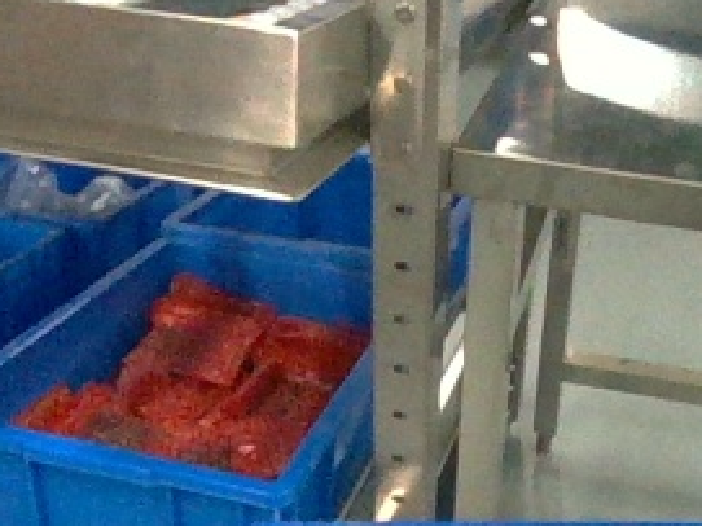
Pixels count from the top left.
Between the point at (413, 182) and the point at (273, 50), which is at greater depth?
point at (413, 182)
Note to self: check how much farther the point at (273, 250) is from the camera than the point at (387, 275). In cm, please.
49.8
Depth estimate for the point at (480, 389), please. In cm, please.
91.6
